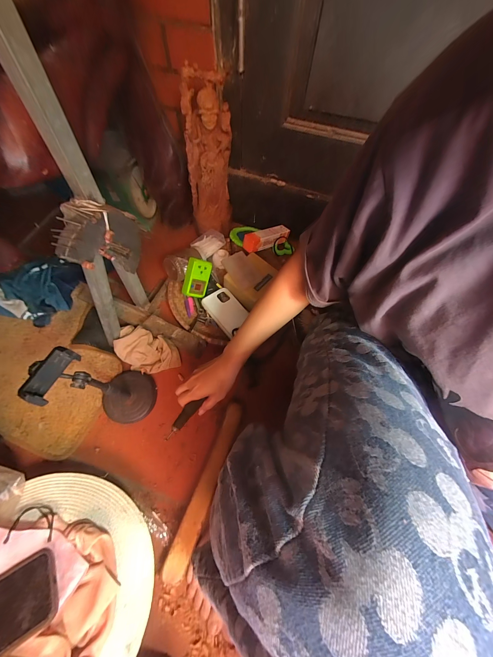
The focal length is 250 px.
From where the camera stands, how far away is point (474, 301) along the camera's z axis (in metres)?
0.180

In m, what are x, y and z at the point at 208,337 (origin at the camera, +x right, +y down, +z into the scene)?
(-0.091, 0.022, 0.588)

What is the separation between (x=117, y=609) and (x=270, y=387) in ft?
1.362

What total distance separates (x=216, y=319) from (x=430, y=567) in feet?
1.757

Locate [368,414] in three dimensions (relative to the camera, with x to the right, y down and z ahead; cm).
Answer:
(8.1, 5.8, 16.4)

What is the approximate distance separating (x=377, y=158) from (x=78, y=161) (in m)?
0.335

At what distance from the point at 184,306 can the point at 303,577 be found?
59.0 centimetres

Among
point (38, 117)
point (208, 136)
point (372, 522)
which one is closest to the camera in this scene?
point (372, 522)

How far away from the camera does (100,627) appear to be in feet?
1.076

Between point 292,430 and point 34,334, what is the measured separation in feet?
2.208

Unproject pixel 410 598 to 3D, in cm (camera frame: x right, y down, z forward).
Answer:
(6.2, 10.1, 9.2)

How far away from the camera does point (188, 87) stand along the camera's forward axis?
0.442 metres

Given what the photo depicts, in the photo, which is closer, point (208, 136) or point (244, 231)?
point (208, 136)

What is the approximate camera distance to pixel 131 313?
0.618m

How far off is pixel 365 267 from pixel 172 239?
2.177 ft

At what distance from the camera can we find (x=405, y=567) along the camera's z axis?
0.097 meters

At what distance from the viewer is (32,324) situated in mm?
592

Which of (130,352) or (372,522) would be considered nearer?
(372,522)

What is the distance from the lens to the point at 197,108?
46.1cm

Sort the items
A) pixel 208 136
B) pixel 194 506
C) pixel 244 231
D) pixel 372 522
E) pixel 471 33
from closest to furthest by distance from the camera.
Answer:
1. pixel 372 522
2. pixel 471 33
3. pixel 194 506
4. pixel 208 136
5. pixel 244 231

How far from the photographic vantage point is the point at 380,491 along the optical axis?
11.8 centimetres

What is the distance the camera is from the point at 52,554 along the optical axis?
0.352 m

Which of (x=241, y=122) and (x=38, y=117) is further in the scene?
(x=241, y=122)
